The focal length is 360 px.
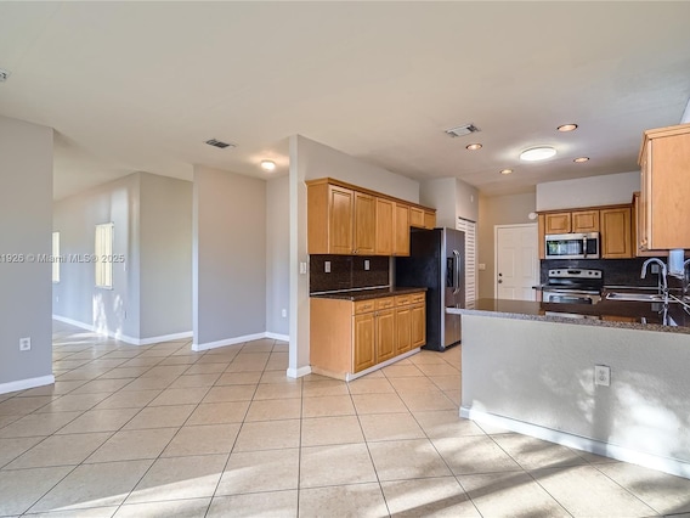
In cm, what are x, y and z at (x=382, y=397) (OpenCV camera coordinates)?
(35, 130, 339)

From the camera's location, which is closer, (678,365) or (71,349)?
(678,365)

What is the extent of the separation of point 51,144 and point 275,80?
279 centimetres

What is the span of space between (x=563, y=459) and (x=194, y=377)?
354 centimetres

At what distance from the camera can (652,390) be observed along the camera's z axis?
2146 millimetres

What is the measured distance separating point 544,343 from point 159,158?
5.09 metres

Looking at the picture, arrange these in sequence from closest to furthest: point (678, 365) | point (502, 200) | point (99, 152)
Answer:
1. point (678, 365)
2. point (99, 152)
3. point (502, 200)

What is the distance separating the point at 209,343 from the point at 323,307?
2.28m

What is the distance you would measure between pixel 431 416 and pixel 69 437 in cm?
272

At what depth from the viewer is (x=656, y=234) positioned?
2194mm

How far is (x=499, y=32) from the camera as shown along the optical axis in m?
2.17

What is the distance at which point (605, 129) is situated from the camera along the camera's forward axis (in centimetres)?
372

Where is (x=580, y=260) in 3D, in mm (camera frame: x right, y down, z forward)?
(3960, 33, 5916)

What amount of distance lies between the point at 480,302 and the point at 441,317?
1.96 metres

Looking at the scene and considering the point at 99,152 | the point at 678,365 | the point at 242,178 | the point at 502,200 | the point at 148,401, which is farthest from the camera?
the point at 502,200

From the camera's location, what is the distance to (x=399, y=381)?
3.83m

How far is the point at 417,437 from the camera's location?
8.47 ft

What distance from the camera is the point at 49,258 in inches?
154

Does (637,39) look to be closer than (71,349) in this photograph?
Yes

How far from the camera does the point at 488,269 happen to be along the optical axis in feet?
24.4

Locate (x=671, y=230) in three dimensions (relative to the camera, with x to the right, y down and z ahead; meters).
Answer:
(2.03, -0.18, 2.17)

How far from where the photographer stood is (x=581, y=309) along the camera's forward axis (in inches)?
106

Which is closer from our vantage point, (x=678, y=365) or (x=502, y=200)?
(x=678, y=365)
